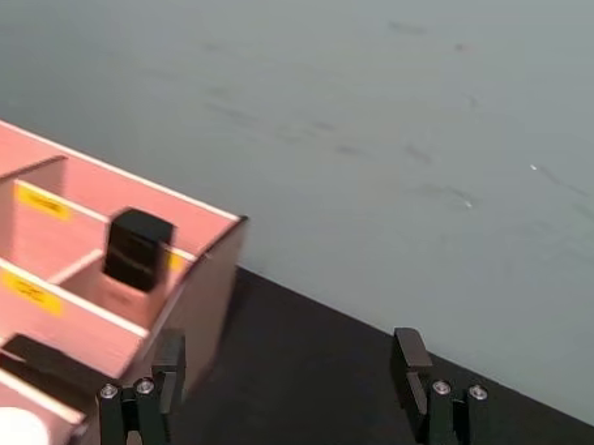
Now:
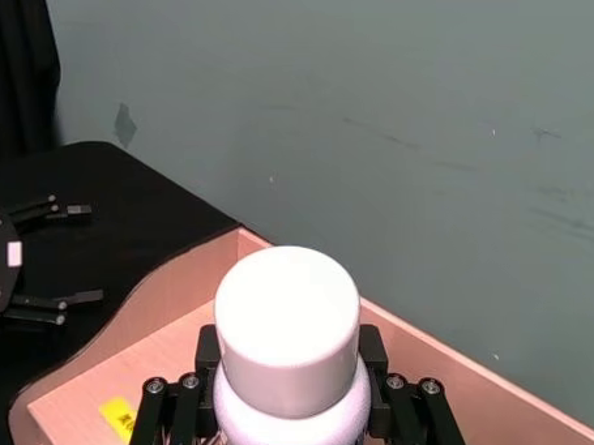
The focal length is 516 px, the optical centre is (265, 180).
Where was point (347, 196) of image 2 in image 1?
[80, 110]
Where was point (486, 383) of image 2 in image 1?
[155, 192]
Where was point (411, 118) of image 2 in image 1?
[128, 39]
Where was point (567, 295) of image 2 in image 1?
[234, 169]
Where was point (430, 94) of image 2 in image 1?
[141, 20]
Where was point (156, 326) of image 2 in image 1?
out of view
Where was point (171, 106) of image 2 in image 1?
out of view
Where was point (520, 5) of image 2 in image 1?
out of view
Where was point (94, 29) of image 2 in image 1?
out of view
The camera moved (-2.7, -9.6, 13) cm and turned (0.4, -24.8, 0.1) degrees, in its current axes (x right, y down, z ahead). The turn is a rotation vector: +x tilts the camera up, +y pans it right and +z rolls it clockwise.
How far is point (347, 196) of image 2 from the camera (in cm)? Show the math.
Match in image 1: (80, 110)
Lens distortion: small
With the camera's turn undone = (80, 110) rotated by (-0.4, 24.8, -0.1) degrees = (311, 118)
Shift in y = 118 − 196 = -78 px
Pixels from centre = 118 − 180 = -62 px
Depth = (focal length × move down − pixels from centre × move ahead) ÷ shift = (516 × (-9.6) − (-62) × 13) ÷ (-78) = (-4953.6 − (-806)) ÷ (-78) = -4147.6 ÷ (-78) = 53.2 cm
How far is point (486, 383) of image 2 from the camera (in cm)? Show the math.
Match in image 1: (155, 192)
Lens distortion: small
With the camera's turn undone = (155, 192) rotated by (-0.4, 24.8, -0.1) degrees = (382, 196)
Shift in y = 196 − 383 = -187 px
Pixels from centre = 196 − 180 = 16 px
Depth = (focal length × move down − pixels from centre × move ahead) ÷ shift = (516 × (-9.6) − 16 × 13) ÷ (-187) = (-4953.6 − 208) ÷ (-187) = -5161.6 ÷ (-187) = 27.6 cm
